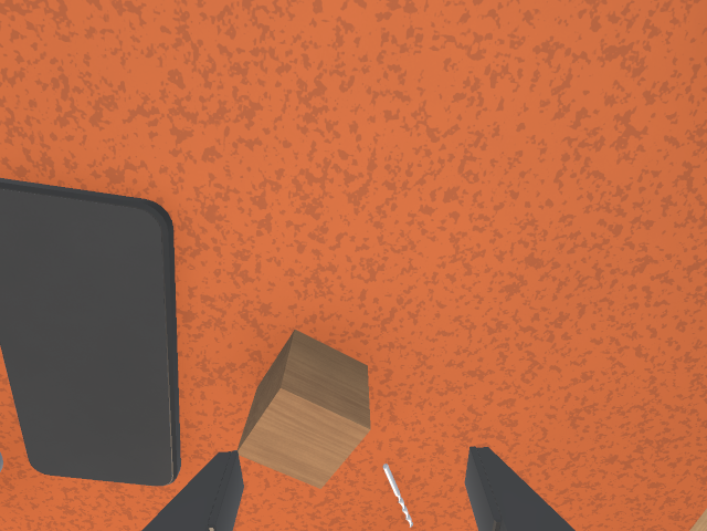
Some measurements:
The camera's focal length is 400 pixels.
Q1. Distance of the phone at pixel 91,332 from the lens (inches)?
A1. 6.8 inches

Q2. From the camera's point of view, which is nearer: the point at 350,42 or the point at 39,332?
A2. the point at 350,42

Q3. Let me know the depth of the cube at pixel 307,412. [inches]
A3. 5.9 inches

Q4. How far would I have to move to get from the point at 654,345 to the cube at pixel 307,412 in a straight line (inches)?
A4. 6.3 inches

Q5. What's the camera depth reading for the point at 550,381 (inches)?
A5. 7.6 inches

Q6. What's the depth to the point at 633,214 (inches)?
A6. 6.2 inches

